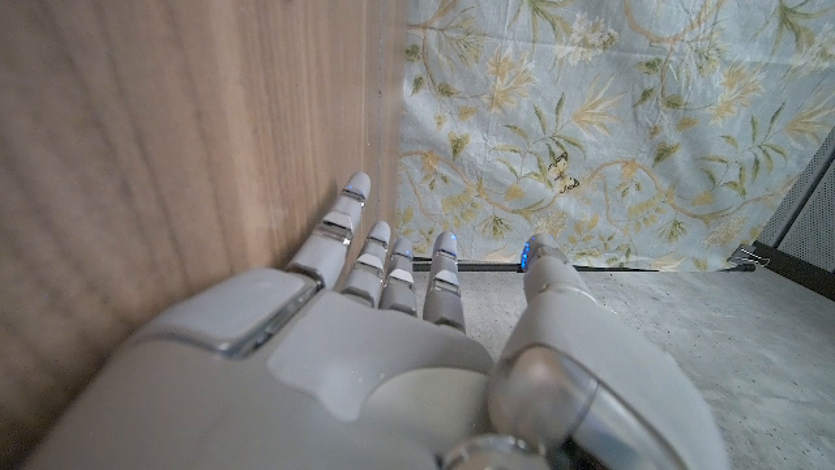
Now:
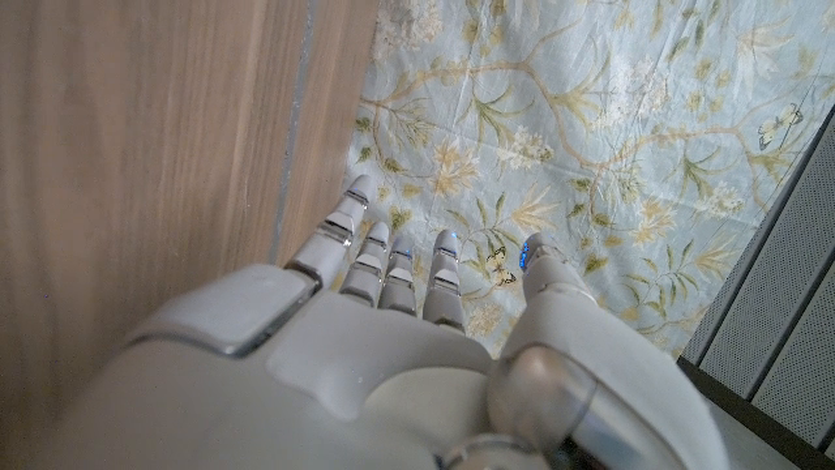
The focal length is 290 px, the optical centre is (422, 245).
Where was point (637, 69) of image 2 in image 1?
out of view
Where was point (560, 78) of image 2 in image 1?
out of view
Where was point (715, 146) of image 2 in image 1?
out of view
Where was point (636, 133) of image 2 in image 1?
out of view
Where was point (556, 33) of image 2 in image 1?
out of view
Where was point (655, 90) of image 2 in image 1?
out of view
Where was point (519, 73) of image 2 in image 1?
out of view
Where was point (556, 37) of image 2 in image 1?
out of view
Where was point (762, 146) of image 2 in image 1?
out of view
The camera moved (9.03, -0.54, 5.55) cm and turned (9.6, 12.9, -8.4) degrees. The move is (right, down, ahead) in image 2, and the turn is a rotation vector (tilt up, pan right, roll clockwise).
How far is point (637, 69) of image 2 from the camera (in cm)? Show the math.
Match in image 1: out of view, so can't triangulate
Estimated depth ≈ 51.1 cm
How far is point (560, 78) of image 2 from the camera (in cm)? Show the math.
Match in image 1: out of view, so can't triangulate
Estimated depth ≈ 50.3 cm
